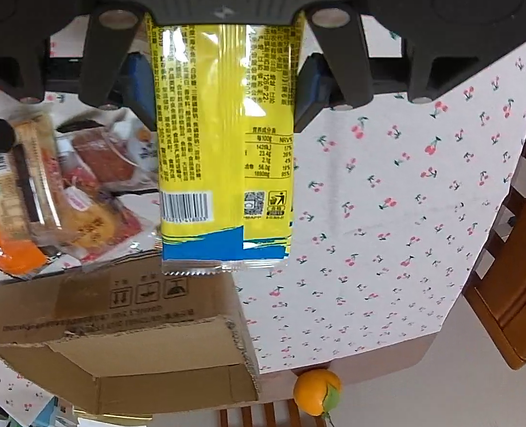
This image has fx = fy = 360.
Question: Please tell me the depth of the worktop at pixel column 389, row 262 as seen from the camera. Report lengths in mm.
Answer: 373 mm.

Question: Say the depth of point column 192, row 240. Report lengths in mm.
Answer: 170 mm.

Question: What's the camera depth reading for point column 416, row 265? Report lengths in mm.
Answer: 389 mm.

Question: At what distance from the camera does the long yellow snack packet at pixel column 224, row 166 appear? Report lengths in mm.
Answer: 149 mm.

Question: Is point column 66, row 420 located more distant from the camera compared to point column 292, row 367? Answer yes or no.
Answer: Yes.

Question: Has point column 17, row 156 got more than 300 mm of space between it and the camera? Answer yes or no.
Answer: No.

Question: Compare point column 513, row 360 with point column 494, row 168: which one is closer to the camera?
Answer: Point column 494, row 168.

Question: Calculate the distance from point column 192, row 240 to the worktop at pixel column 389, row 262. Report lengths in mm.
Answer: 269 mm.

